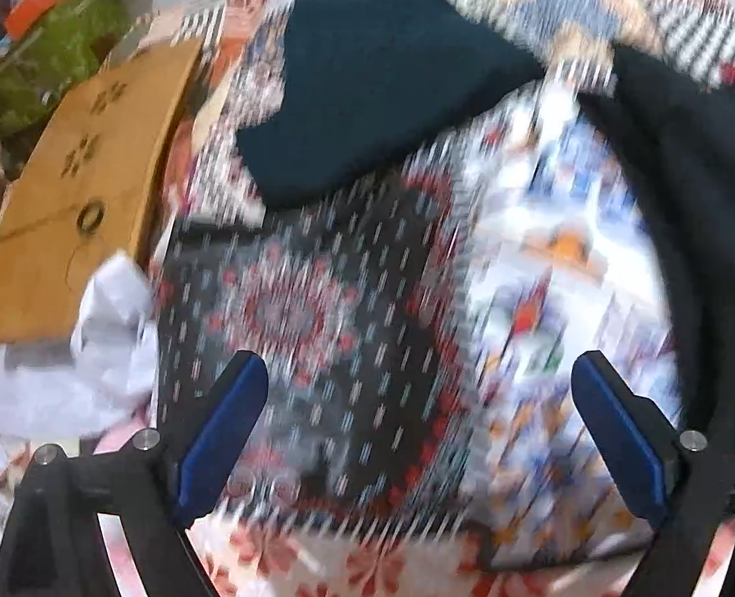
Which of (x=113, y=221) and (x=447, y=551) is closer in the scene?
(x=447, y=551)

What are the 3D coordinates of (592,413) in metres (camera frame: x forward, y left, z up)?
(0.092, -0.058, -0.032)

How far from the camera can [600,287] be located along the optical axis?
146 millimetres

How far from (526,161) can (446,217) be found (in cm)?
6.2

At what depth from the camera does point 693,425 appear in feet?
0.332

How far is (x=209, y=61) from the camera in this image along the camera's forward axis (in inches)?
24.00

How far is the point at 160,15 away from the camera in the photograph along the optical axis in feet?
2.235

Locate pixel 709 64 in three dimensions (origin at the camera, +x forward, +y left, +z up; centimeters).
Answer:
(26.8, -37.3, 24.8)

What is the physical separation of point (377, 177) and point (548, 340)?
20.2cm

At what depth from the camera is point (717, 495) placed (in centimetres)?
4.5

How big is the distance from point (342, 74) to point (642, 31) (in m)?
0.313

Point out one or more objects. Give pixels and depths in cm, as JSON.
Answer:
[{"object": "brown cardboard box", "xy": [80, 190], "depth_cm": 40.6}]

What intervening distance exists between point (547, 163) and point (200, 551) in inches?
11.71

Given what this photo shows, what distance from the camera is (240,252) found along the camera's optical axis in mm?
281

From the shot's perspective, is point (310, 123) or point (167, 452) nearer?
point (167, 452)

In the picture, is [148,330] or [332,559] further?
[148,330]

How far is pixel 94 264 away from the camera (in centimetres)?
35.2

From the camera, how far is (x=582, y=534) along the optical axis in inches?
4.32
